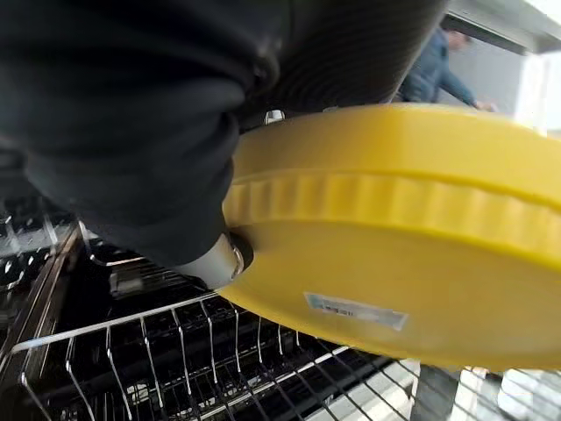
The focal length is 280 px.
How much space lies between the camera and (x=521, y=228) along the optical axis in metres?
0.071

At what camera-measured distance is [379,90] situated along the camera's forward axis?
0.256ft

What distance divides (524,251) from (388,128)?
0.047 metres

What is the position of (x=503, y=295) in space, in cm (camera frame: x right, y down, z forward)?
(8.7, 2.6, 10.2)

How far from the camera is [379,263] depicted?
0.101 metres

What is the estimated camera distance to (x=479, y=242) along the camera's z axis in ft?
0.240

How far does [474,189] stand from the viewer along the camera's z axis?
0.074m

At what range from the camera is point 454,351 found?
0.174 metres

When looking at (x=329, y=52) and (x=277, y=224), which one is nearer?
(x=329, y=52)

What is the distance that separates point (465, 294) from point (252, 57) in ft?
0.384

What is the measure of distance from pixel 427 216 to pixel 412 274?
0.042m

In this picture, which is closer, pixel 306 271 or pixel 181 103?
pixel 181 103

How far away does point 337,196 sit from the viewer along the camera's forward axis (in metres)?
0.079

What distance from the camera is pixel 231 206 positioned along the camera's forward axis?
0.338ft

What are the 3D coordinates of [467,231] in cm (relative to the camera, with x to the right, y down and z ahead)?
(5.3, 0.2, 7.3)

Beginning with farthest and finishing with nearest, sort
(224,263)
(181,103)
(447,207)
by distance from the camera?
(224,263)
(447,207)
(181,103)

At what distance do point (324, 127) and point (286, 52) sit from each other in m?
0.027
